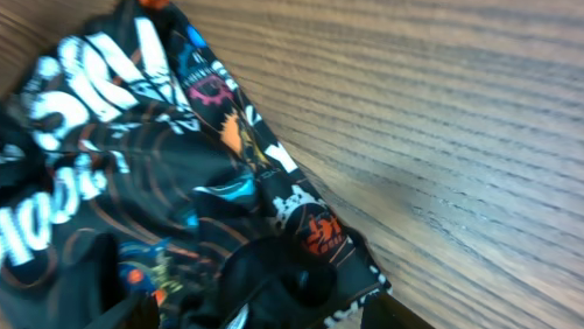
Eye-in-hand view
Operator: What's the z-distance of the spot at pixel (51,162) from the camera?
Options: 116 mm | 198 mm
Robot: 198 mm
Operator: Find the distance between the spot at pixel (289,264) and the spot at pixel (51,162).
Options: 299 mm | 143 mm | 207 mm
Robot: 143 mm
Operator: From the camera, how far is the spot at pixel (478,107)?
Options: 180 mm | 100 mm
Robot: 180 mm
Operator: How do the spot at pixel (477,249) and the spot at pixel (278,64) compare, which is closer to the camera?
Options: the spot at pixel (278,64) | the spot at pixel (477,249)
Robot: the spot at pixel (477,249)
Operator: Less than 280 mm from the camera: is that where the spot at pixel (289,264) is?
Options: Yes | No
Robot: Yes
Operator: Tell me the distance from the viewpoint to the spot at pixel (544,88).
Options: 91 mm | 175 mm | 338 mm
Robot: 175 mm
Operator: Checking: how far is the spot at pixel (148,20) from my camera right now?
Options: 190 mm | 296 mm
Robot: 190 mm
